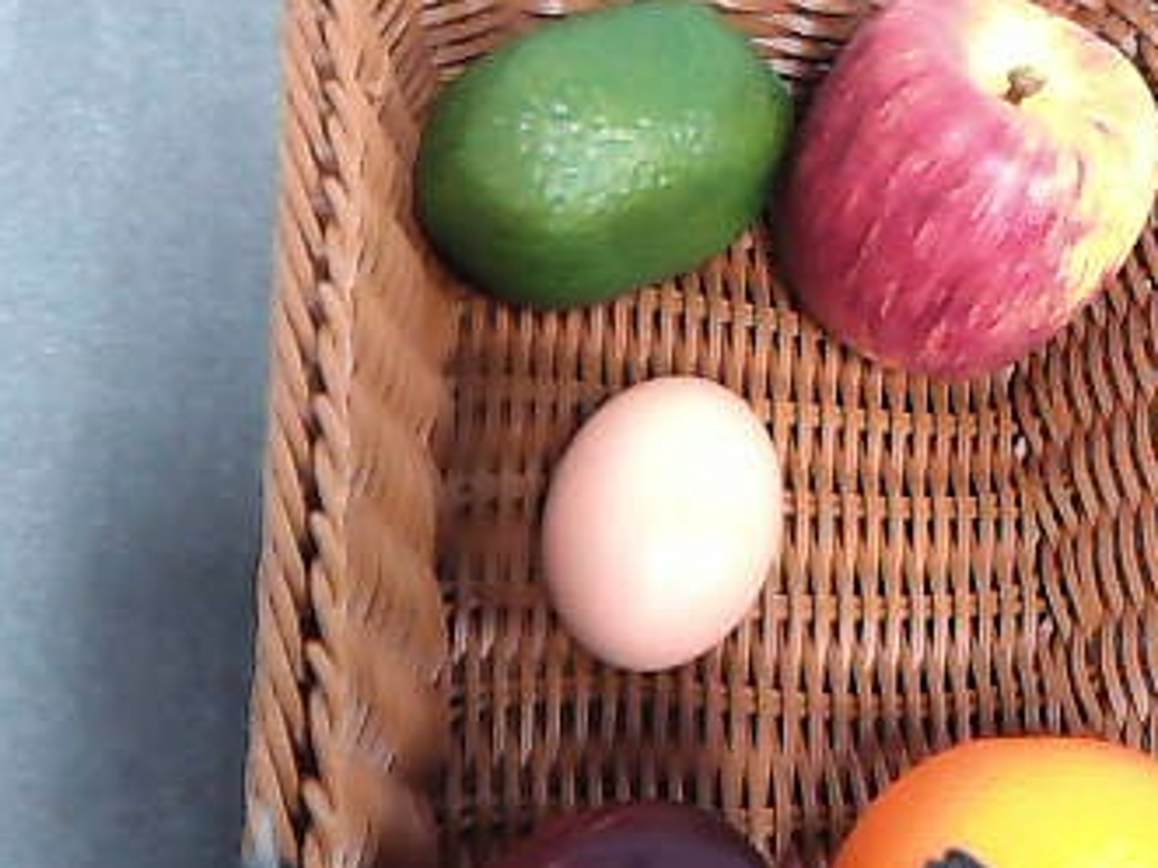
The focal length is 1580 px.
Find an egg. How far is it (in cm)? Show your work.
Position in the image: (662, 519)
Edge pixels: (653, 668), (671, 378)
Size in the image = sqrt((671 - 653)^2 + (668 - 378)^2) = 291 px
Real size ≈ 5.5 cm
Distance from the camera = focal length * real size / size in the image = 1580 * 5.5 / 291 = 29.9 cm
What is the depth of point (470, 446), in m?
0.32
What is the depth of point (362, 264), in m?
0.28
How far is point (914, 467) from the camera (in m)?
0.34
